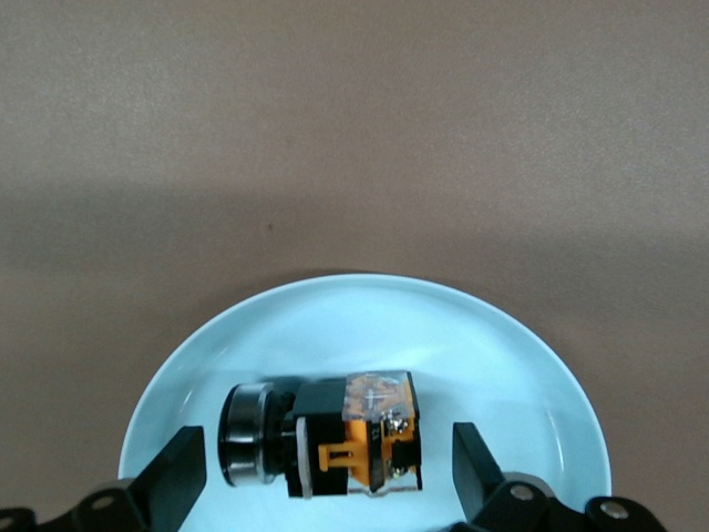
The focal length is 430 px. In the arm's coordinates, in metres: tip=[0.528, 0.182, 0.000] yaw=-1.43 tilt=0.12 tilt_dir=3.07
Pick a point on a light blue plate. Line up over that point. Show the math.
Light blue plate: pixel (489, 355)
Spot straight below the gripper: (330, 433)
Error right in the picture ≈ 0.061 m
Error up in the picture ≈ 0.028 m
Picture right, in the arm's axes = (cos(yaw), sin(yaw)) = (cos(-1.43), sin(-1.43)) = (0.140, -0.990)
Picture up, in the arm's axes = (-sin(yaw), cos(yaw)) = (0.990, 0.140)
Move = error right × picture right + error up × picture up = 0.061 × (0.140, -0.990) + 0.028 × (0.990, 0.140) = (0.036, -0.056) m
Goal = tip + move = (0.528, 0.182) + (0.036, -0.056) = (0.564, 0.126) m
Distance to move = √(0.036² + (-0.056)²) = 0.067 m
Lined up before the move (within 0.02 m)? 0.067 ≥ 0.02, so no
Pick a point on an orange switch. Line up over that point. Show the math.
Orange switch: pixel (355, 447)
Spot straight below the gripper: (330, 433)
Error right in the picture ≈ 0.011 m
Error up in the picture ≈ 0.012 m (measured parallel to the ground, though from here the point appears below the landing spot)
Picture right, in the arm's axes = (cos(yaw), sin(yaw)) = (cos(-1.43), sin(-1.43)) = (0.140, -0.990)
Picture up, in the arm's axes = (-sin(yaw), cos(yaw)) = (0.990, 0.140)
Move = error right × picture right + error up × picture up = 0.011 × (0.140, -0.990) + 0.012 × (0.990, 0.140) = (0.013, -0.009) m
Goal = tip + move = (0.528, 0.182) + (0.013, -0.009) = (0.541, 0.173) m
Distance to move = √(0.013² + (-0.009)²) = 0.016 m
Lined up before the move (within 0.02 m)? 0.016 < 0.02, so yes
